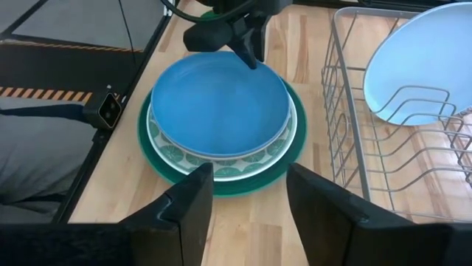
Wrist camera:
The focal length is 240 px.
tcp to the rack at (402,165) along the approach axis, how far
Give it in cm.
22.4 cm

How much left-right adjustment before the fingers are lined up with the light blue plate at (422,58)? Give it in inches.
right: 10.0 in

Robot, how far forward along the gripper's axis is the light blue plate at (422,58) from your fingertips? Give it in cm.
25.8 cm

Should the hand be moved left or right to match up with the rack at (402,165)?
right

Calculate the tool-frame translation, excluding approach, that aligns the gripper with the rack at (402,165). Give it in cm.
right: 24.0 cm / down: 11.8 cm

